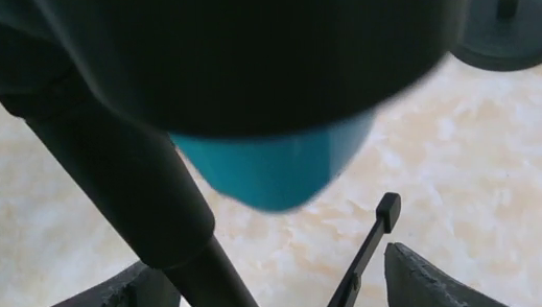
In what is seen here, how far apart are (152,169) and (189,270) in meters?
0.029

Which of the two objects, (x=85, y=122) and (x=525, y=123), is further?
(x=525, y=123)

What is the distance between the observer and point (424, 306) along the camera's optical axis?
0.101 m

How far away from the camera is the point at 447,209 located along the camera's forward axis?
0.338m

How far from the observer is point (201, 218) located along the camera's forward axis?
9.6cm

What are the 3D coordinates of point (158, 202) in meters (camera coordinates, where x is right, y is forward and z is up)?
(-0.021, 0.086, -0.009)

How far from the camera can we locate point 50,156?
1.605ft

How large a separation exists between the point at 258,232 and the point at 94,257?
14.7 cm

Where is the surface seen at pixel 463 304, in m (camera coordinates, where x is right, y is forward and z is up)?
(0.040, 0.089, -0.031)

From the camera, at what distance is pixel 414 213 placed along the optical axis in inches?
13.48

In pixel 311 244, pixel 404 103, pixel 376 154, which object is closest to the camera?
pixel 311 244

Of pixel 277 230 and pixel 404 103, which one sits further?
pixel 404 103

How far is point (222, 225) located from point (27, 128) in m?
0.291

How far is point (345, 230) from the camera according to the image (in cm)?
34.8

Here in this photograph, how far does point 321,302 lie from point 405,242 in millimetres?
77

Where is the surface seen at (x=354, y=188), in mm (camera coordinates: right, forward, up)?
(70, 371, -29)

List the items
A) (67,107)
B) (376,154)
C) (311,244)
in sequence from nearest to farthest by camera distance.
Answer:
(67,107) < (311,244) < (376,154)

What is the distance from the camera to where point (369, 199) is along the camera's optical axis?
0.360 metres

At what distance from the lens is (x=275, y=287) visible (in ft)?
1.091

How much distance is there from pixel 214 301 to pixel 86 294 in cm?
2.9

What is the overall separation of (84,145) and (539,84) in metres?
0.419

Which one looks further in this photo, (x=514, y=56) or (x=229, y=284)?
(x=514, y=56)

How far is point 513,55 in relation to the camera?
0.402m
